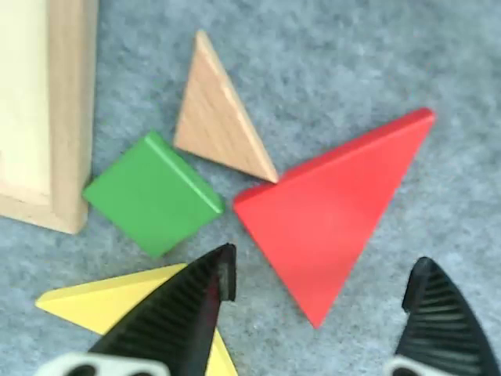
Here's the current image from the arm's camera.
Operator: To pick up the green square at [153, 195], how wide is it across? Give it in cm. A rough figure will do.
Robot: About 4 cm
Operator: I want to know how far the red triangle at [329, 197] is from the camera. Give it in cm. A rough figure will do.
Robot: About 11 cm
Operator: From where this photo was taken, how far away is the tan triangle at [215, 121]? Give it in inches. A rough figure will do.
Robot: About 4 in
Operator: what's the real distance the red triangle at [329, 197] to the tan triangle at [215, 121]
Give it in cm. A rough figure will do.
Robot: About 4 cm
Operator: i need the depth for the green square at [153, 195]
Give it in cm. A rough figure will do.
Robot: About 12 cm
